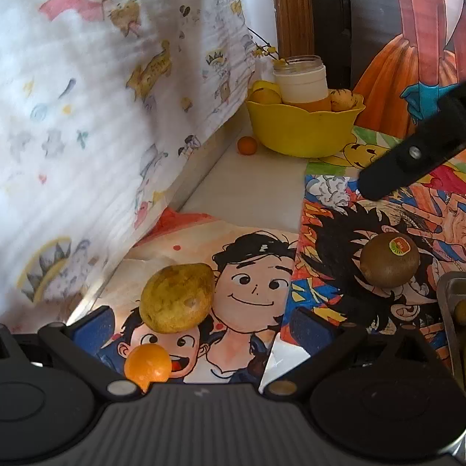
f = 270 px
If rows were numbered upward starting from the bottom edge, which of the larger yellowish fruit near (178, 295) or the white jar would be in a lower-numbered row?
the larger yellowish fruit
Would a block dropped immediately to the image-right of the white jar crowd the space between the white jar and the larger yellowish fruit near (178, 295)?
no
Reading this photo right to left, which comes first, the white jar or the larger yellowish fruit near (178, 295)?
the white jar
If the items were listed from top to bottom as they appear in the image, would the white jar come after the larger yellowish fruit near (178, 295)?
no
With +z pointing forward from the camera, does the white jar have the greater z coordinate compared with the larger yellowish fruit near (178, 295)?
yes
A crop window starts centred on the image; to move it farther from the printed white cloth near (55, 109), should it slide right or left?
right
